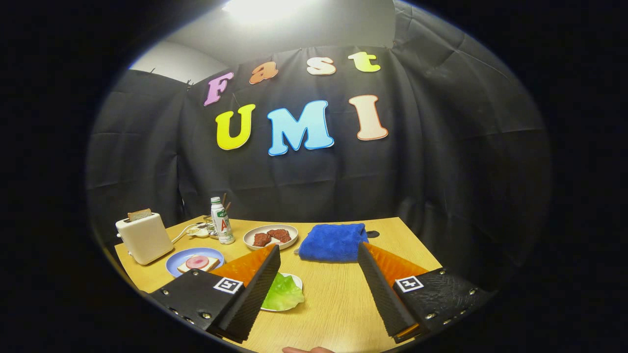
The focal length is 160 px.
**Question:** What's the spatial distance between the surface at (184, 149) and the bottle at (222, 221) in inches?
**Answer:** ~35.5in

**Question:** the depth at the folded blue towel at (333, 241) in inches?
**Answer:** Roughly 15.9in.

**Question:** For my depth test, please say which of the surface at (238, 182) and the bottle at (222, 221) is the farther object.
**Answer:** That's the surface at (238, 182).

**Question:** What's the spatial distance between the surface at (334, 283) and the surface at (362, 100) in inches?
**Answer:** roughly 35.6in

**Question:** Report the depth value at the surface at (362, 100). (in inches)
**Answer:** Its depth is about 28.9in.

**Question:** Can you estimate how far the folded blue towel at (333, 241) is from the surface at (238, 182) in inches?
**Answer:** approx 28.7in

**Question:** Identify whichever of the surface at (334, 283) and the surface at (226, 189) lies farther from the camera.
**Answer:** The surface at (226, 189).

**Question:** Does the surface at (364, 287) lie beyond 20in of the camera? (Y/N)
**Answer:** N.

